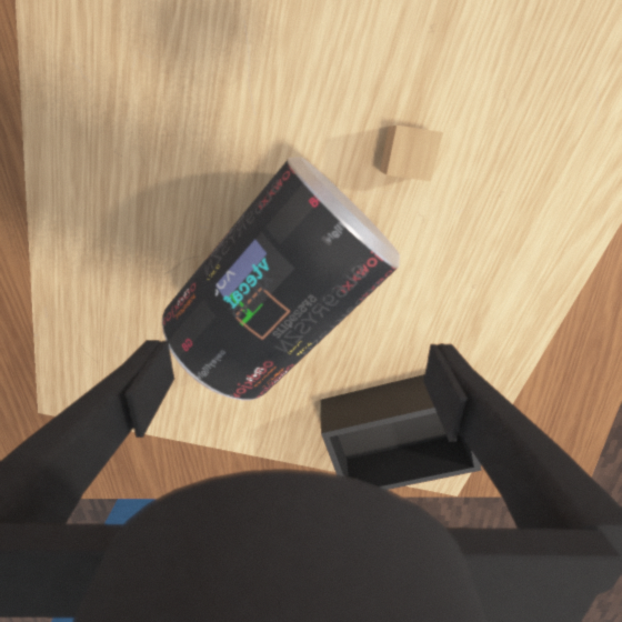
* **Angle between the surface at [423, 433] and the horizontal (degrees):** 0 deg
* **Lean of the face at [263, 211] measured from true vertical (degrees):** 33 deg
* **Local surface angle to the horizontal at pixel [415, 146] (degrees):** 0 deg
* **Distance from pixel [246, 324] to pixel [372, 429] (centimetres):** 15.9 centimetres
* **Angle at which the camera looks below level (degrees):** 65 deg
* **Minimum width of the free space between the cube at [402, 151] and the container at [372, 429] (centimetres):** 13.2 centimetres
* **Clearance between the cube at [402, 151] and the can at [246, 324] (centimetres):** 2.2 centimetres
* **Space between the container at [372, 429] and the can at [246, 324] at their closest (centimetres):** 5.1 centimetres
